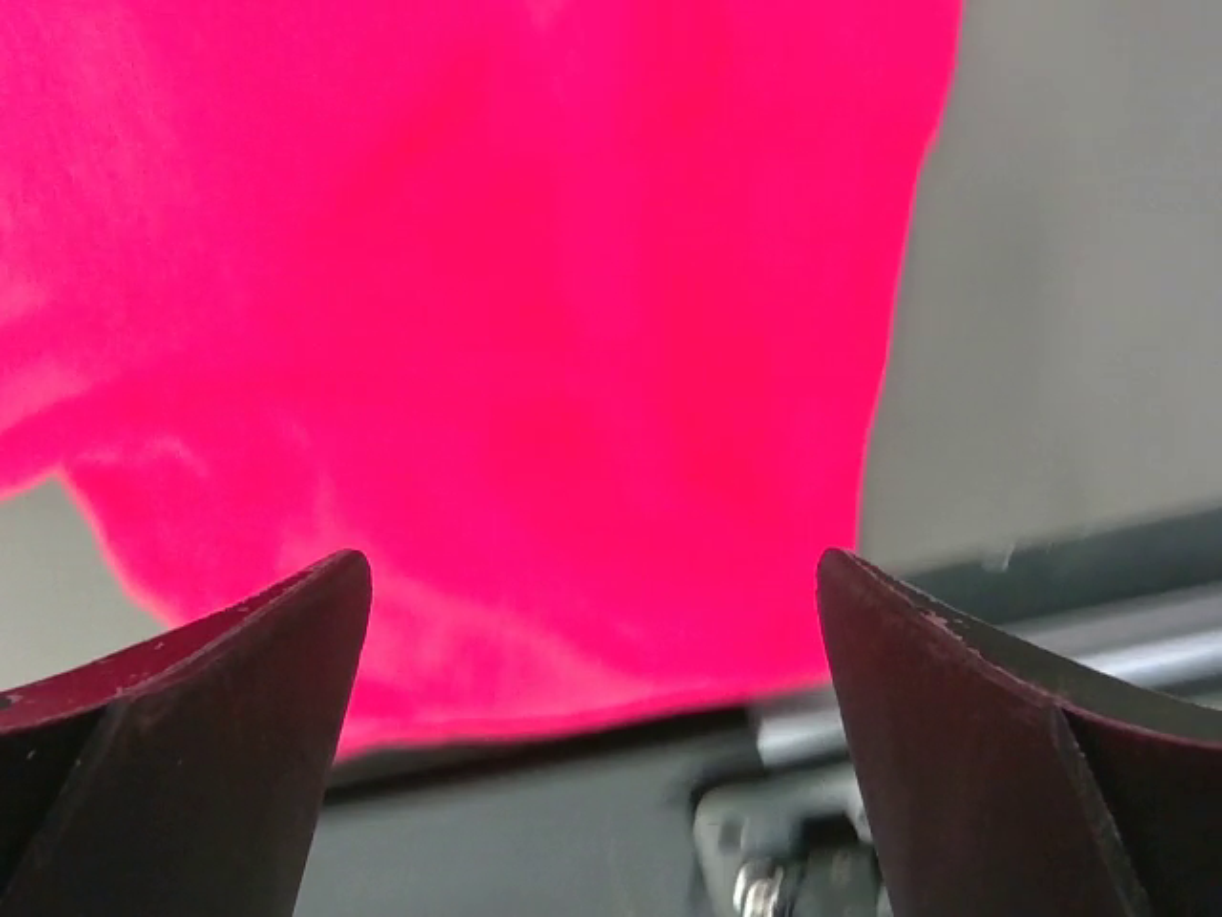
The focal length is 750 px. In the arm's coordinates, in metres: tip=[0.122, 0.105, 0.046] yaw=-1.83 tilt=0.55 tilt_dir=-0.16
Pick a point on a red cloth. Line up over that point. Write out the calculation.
Red cloth: at (489, 295)
Going straight down, the gripper lands at: (603, 498)
Error right in the image: about -0.025 m
Error up in the image: about 0.049 m
Image right, in the arm's axes = (cos(yaw), sin(yaw)) = (cos(-1.83), sin(-1.83)) = (-0.256, -0.967)
Image up, in the arm's axes = (-sin(yaw), cos(yaw)) = (0.967, -0.256)
Move = error right * image right + error up * image up = -0.025 * (-0.256, -0.967) + 0.049 * (0.967, -0.256) = (0.054, 0.012) m
Target = tip + move = (0.122, 0.105) + (0.054, 0.012) = (0.176, 0.117) m
Distance to move = sqrt(0.054^2 + 0.012^2) = 0.055 m
Lined up already (within 0.02 m)? 0.055 >= 0.02, so no
